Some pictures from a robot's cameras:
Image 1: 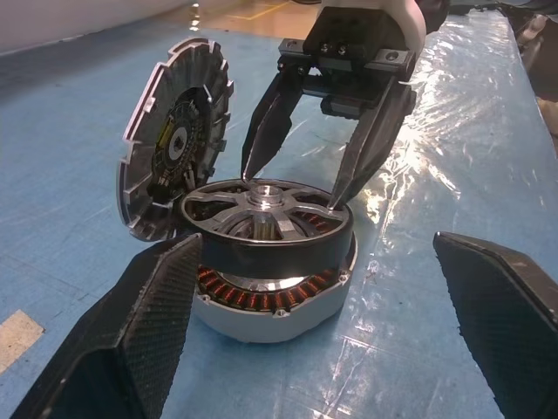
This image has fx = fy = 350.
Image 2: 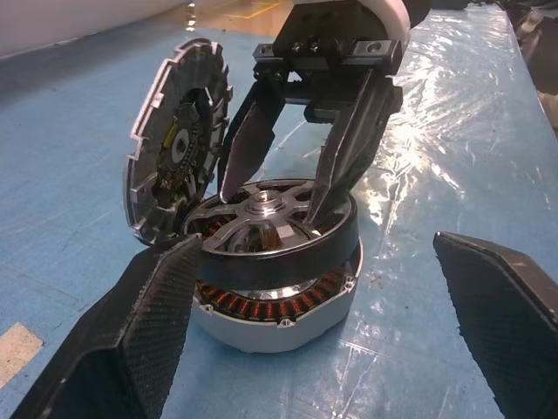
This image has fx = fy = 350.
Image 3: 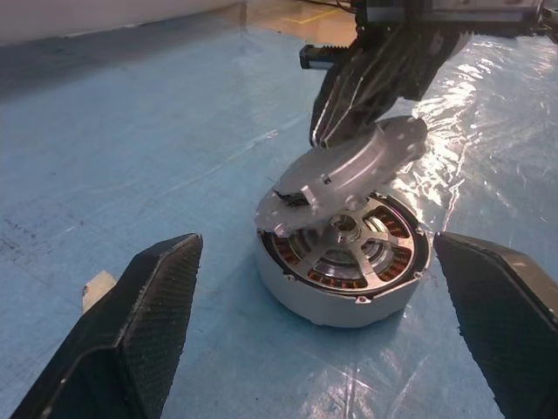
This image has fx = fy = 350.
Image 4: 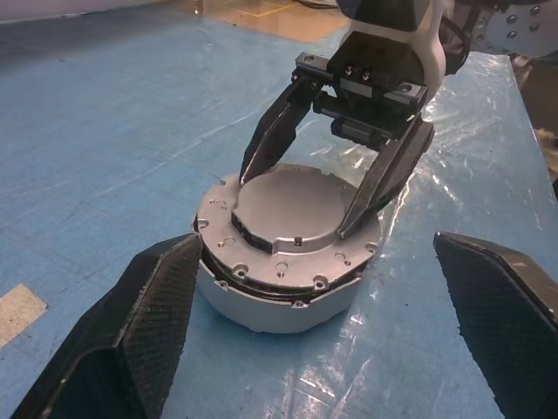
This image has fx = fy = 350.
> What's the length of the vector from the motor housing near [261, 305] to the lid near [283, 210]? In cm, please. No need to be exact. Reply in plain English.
The distance separating the motor housing near [261, 305] and the lid near [283, 210] is roughly 5 cm.
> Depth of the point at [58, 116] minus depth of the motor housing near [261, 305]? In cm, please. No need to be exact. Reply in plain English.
From the viewpoint, the point at [58, 116] is farther than the motor housing near [261, 305] by approximately 16 cm.
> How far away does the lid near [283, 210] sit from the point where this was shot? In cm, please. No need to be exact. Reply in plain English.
The lid near [283, 210] lies at roughly 17 cm from the camera.
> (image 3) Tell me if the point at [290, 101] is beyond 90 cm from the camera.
No.
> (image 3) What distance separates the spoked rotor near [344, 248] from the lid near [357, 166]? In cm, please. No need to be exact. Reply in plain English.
The distance from the spoked rotor near [344, 248] to the lid near [357, 166] is 5 cm.
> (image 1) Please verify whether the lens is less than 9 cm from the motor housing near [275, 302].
No.
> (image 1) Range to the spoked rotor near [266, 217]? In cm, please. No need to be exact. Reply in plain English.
Measured from the camera, the spoked rotor near [266, 217] is 16 cm away.
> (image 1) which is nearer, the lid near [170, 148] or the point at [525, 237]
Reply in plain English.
Of the lid near [170, 148] and the point at [525, 237], the one in front from the camera's view is the lid near [170, 148].
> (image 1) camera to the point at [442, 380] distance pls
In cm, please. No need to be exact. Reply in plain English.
The point at [442, 380] sits 16 cm from the camera.
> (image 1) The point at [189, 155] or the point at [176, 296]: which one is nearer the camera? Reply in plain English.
The nearer to the camera, of the point at [189, 155] and the point at [176, 296], is the point at [176, 296].
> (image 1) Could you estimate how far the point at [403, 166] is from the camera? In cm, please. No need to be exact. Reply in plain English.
The point at [403, 166] has a depth from the camera of 29 cm.
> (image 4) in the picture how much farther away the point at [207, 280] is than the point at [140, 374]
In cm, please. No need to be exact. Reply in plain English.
The depth of the point at [207, 280] exceeds that of the point at [140, 374] by 9 cm.
